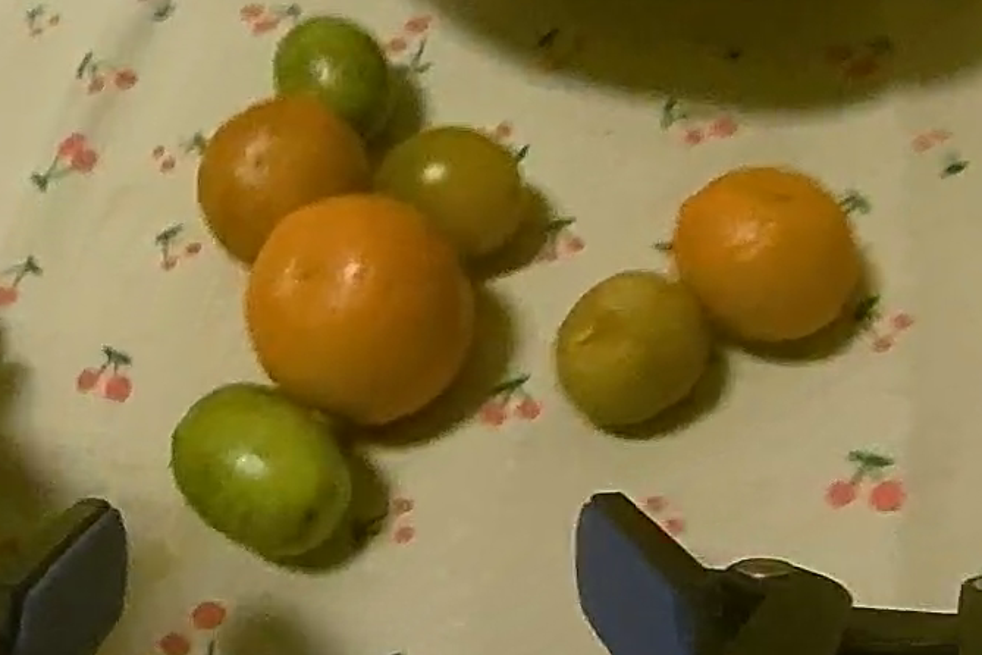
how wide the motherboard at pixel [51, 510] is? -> Not in the image.
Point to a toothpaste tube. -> Toothpaste tube not found.
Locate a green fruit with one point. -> [260, 467]
